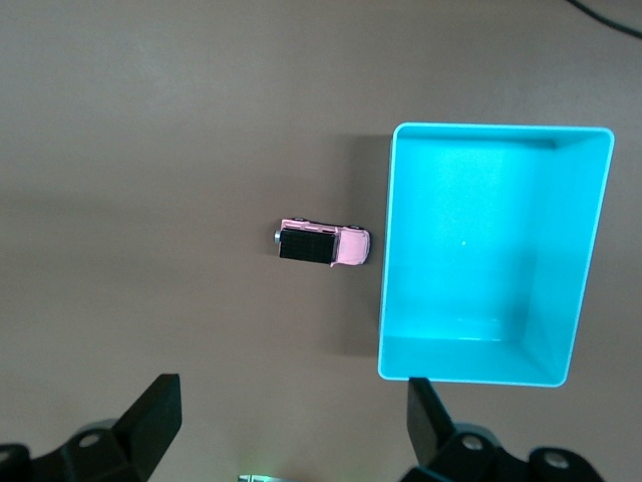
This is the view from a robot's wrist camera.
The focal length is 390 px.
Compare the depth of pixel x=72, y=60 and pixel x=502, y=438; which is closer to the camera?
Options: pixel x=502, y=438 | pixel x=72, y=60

pixel x=72, y=60

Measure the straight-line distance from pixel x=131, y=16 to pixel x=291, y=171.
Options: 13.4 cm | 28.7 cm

28.7 cm

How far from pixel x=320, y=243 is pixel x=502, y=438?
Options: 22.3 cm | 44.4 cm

44.4 cm

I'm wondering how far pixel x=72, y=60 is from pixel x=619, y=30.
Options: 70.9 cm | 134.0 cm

70.9 cm

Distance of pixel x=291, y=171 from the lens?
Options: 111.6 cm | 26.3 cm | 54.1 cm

54.1 cm

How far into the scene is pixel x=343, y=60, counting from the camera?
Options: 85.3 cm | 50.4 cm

50.4 cm

